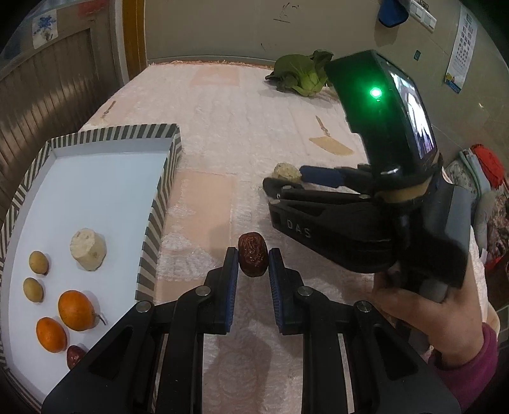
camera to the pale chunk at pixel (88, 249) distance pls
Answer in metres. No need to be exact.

approximately 0.11 metres

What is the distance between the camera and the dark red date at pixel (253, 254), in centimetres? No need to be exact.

approximately 11 centimetres

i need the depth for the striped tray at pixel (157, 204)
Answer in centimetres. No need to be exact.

approximately 14 centimetres

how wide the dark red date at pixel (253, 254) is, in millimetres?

approximately 17 millimetres

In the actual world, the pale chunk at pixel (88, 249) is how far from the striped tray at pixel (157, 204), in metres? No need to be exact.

approximately 0.07 metres

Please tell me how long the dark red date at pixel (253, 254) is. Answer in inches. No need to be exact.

approximately 1 inch

